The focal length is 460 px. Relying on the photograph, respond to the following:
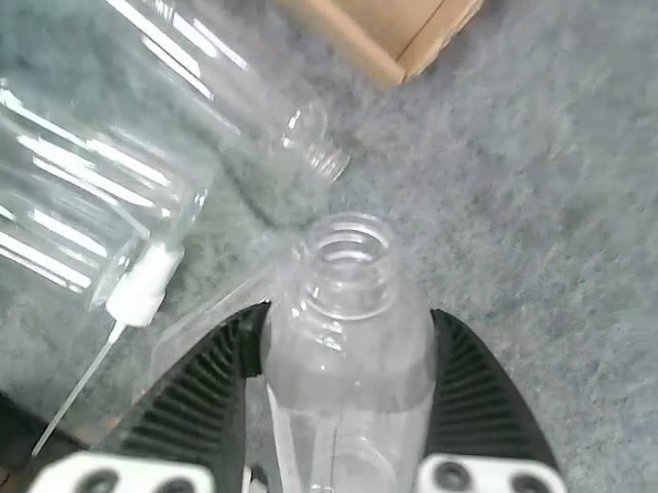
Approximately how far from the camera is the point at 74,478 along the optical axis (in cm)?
7.4

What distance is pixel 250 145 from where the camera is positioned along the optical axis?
0.225 metres

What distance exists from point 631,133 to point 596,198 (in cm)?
3.6

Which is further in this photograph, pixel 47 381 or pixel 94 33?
pixel 47 381

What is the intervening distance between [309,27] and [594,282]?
0.657ft

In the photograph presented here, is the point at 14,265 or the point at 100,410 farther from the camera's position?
the point at 100,410

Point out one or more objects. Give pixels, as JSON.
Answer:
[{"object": "clear bottle", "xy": [350, 298]}]

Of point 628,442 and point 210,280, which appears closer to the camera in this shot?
point 210,280

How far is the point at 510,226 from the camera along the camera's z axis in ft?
0.803

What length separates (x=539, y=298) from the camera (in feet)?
0.844

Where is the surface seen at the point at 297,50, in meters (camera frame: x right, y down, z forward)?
(-0.019, -0.091, 0.214)

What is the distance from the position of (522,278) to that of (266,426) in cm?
16.7

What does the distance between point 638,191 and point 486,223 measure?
0.264 feet

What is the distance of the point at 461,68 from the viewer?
0.220 m

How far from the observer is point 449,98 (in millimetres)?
224

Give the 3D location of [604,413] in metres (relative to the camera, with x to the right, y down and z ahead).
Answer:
(0.161, 0.101, 0.282)

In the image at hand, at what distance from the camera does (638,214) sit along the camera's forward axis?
0.247 meters

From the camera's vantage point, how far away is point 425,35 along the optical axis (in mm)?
209
